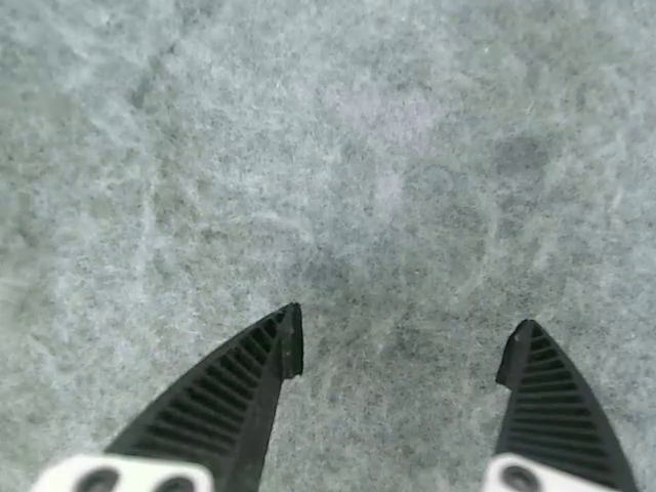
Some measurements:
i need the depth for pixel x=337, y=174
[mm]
142 millimeters
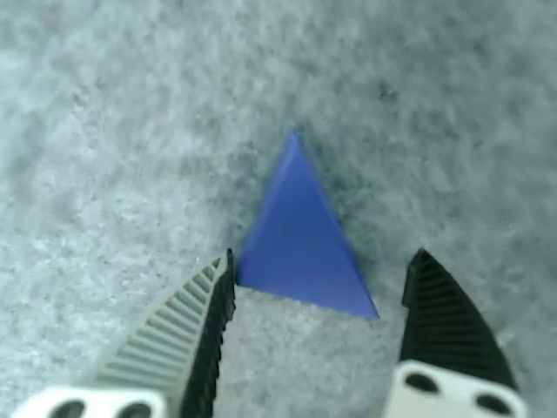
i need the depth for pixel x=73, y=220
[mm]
112 millimeters
